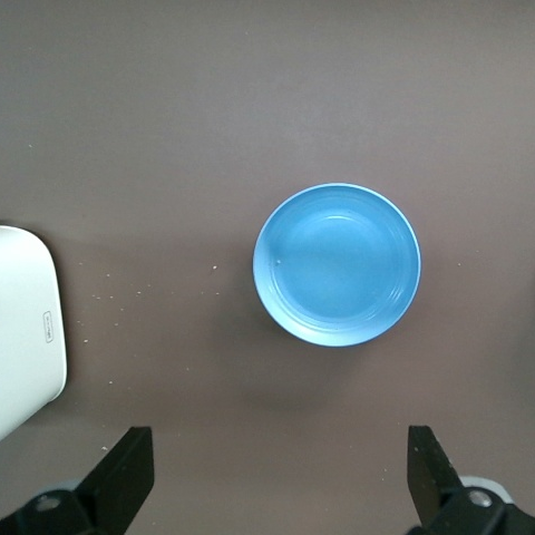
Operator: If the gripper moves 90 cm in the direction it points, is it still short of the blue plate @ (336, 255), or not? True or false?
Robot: false
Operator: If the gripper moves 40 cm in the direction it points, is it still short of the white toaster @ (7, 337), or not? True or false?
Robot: false
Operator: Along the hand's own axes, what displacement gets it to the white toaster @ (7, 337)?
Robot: left by 0.302 m, down by 0.029 m and forward by 0.276 m
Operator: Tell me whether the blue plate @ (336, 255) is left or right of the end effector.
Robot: right
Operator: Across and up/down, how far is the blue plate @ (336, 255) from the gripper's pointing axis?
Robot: right by 0.043 m and up by 0.050 m
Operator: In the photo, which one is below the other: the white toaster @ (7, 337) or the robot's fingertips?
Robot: the robot's fingertips
